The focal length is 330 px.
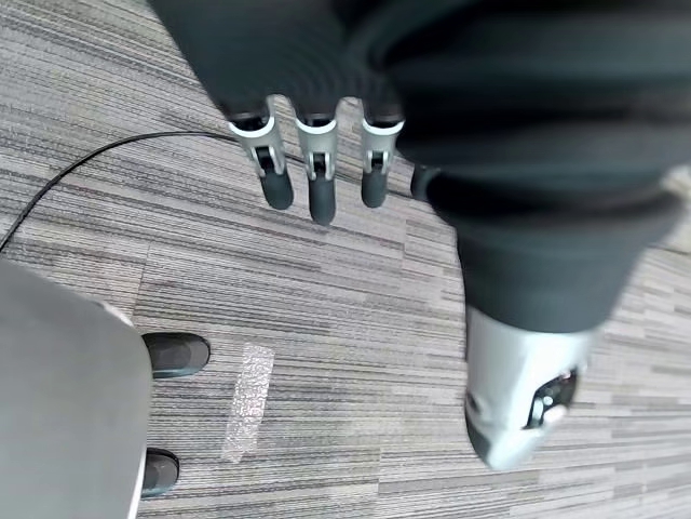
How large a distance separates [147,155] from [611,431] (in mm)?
1293

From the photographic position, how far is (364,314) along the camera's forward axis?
0.657m

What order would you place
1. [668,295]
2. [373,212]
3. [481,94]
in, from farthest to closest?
[668,295], [373,212], [481,94]

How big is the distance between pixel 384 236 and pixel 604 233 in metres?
0.628

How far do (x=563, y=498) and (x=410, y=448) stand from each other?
481mm

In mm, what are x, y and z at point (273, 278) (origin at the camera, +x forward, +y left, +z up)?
(598, 149, -18)

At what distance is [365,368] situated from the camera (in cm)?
64.8

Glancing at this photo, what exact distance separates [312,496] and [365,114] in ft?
2.172

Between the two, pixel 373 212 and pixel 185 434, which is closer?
pixel 185 434

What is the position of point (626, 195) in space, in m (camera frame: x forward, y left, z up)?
(0.065, -0.053, 0.014)

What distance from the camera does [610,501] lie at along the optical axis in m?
0.883

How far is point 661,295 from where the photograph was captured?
1.110 m

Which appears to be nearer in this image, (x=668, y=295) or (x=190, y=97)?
(x=190, y=97)

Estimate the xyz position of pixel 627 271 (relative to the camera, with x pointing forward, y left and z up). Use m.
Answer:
(0.084, -0.069, -0.001)

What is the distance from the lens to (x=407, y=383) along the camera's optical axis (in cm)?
67.9

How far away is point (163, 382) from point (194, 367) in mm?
49

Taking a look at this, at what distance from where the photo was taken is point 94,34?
0.529m

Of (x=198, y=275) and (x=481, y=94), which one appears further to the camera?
(x=198, y=275)

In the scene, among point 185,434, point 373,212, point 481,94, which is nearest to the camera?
point 481,94

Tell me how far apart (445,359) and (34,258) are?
2.432 feet

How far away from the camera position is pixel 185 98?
22.45 inches

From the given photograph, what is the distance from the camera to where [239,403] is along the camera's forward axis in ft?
1.825

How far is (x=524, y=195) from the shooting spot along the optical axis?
68 mm
